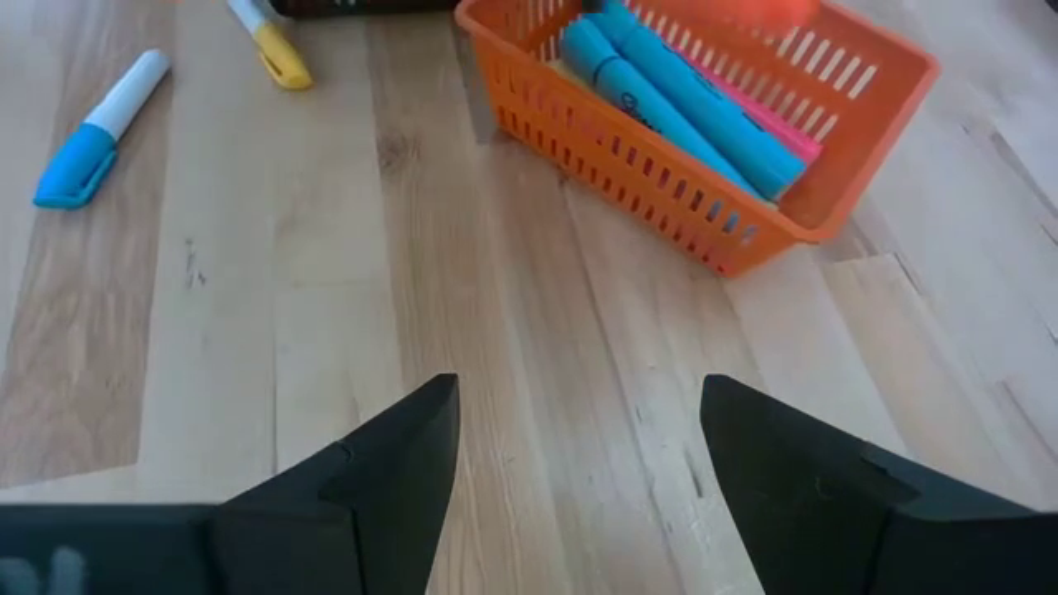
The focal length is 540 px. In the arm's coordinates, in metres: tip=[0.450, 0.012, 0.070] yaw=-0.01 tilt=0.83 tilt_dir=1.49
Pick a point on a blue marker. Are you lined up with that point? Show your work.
Blue marker: pixel (83, 162)
Going straight down, the gripper lands at: (543, 462)
Offset right in the picture ~ -0.182 m
Offset up in the picture ~ 0.110 m
Picture right, in the arm's axes = (cos(yaw), sin(yaw)) = (cos(-0.01), sin(-0.01)) = (1.000, -0.010)
Picture up, in the arm's axes = (-sin(yaw), cos(yaw)) = (0.010, 1.000)
Move = offset right * picture right + offset up * picture up = -0.182 * (1.000, -0.010) + 0.110 * (0.010, 1.000) = (-0.181, 0.112) m
Target = tip + move = (0.450, 0.012) + (-0.181, 0.112) = (0.269, 0.124) m
Distance to move = sqrt((-0.181)**2 + 0.112**2) = 0.213 m
Lined up (within 0.02 m)? 0.213 >= 0.02, so no
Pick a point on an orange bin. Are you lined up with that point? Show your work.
Orange bin: pixel (838, 75)
Going straight down, the gripper lands at: (543, 462)
Offset right in the picture ~ 0.121 m
Offset up in the picture ~ 0.150 m
Picture right, in the arm's axes = (cos(yaw), sin(yaw)) = (cos(-0.01), sin(-0.01)) = (1.000, -0.010)
Picture up, in the arm's axes = (-sin(yaw), cos(yaw)) = (0.010, 1.000)
Move = offset right * picture right + offset up * picture up = 0.121 * (1.000, -0.010) + 0.150 * (0.010, 1.000) = (0.122, 0.149) m
Target = tip + move = (0.450, 0.012) + (0.122, 0.149) = (0.572, 0.161) m
Distance to move = sqrt(0.122**2 + 0.149**2) = 0.193 m
Lined up (within 0.02 m)? 0.193 >= 0.02, so no
